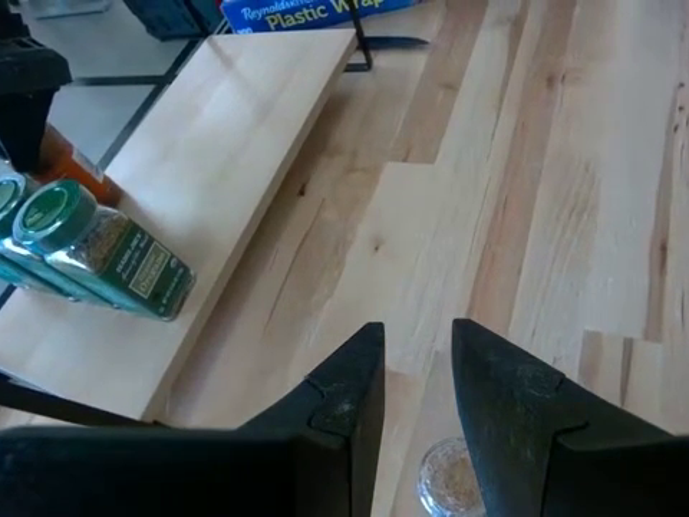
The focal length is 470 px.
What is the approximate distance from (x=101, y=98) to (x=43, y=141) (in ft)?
8.376

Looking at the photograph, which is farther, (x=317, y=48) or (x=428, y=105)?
(x=317, y=48)

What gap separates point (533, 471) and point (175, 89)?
21.06 inches

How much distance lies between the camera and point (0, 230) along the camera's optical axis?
283 millimetres

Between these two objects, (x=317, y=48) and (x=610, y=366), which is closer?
(x=610, y=366)

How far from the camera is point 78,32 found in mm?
3135

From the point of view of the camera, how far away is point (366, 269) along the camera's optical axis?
36.0 cm

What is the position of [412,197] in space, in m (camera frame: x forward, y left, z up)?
(0.381, -0.057, 0.050)

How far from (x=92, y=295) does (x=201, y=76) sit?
0.279m

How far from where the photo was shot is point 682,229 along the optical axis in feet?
0.962

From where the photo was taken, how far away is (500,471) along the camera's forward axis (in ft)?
0.243

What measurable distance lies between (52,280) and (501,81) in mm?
402

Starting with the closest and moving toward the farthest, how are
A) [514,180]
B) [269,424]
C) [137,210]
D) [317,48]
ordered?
[269,424], [514,180], [137,210], [317,48]

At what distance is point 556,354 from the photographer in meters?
0.280

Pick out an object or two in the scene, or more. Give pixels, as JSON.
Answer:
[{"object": "clear-lidded jar", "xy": [442, 474]}]

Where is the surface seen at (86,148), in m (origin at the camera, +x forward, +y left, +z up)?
(2.312, 1.243, 0.532)

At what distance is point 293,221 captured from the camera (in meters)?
0.412

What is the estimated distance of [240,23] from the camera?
0.568 metres
